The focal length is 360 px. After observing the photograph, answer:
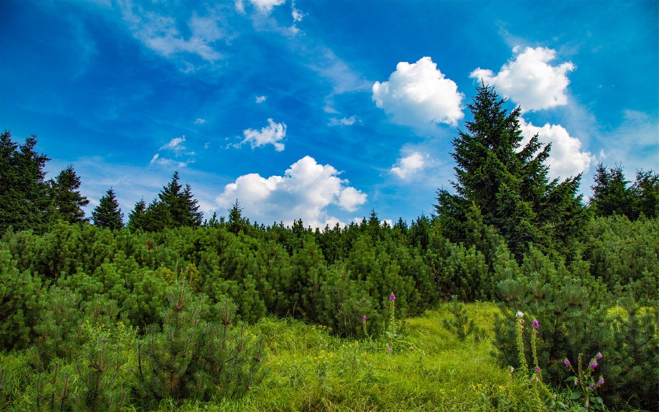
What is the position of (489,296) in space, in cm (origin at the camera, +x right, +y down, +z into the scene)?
(399, 225, 893)

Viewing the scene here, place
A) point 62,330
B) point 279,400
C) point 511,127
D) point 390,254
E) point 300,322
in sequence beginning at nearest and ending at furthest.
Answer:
point 279,400 < point 62,330 < point 300,322 < point 390,254 < point 511,127

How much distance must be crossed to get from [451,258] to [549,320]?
5.20 meters

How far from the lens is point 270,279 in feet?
21.4

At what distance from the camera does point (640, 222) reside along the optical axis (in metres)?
19.4

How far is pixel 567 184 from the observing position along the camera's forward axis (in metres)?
11.2

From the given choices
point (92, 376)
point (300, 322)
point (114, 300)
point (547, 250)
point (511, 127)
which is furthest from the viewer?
point (511, 127)

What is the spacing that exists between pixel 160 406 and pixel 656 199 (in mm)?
33063

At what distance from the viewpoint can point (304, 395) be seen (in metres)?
3.39

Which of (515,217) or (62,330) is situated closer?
(62,330)

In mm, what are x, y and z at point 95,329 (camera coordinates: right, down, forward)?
(-2927, 1540, 4473)

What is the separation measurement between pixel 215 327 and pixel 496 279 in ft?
22.2

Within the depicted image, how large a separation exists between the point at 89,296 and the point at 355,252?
4574 mm

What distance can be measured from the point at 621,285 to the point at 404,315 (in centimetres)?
789

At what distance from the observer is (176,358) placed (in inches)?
125

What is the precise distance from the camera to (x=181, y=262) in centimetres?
757

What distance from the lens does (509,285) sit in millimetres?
4195

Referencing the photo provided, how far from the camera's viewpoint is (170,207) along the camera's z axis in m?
32.1

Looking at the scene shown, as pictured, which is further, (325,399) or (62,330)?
(62,330)

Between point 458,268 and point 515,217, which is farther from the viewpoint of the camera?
point 515,217

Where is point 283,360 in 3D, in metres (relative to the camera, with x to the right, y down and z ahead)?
(-0.57, 1.91, 4.42)

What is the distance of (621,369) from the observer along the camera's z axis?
3.56m

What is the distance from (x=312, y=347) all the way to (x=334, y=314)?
25.7 inches
